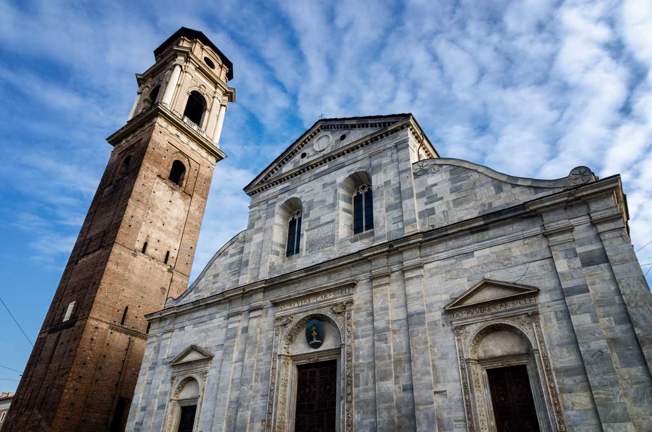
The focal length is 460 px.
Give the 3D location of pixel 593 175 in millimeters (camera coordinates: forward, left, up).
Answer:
(11766, -6800, 1019)

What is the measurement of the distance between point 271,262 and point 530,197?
31.1ft

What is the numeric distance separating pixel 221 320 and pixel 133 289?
9675mm

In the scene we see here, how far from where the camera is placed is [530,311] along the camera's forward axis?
431 inches

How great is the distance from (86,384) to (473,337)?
18.5 m

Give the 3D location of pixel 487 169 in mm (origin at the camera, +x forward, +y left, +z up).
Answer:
(13805, -4824, 1389)

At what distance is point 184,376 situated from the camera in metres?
17.2

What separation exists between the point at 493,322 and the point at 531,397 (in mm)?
1830

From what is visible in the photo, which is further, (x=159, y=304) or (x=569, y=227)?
(x=159, y=304)

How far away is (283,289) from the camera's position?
16.5m

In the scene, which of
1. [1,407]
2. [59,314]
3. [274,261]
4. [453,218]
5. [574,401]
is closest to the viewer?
[574,401]

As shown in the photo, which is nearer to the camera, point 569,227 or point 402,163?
point 569,227

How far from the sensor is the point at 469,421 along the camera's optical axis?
34.6ft

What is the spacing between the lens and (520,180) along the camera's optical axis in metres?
13.0

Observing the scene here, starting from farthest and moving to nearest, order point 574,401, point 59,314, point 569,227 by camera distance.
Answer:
point 59,314
point 569,227
point 574,401

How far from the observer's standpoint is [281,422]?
549 inches

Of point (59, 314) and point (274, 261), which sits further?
point (59, 314)

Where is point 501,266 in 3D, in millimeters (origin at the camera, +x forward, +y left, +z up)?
(12031, -4542, -1306)

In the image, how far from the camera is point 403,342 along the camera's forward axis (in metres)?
12.5

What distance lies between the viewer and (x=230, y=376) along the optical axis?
15.7m

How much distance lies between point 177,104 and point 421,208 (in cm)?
2276

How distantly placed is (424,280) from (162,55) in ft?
100

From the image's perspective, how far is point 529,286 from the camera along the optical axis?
11156 mm
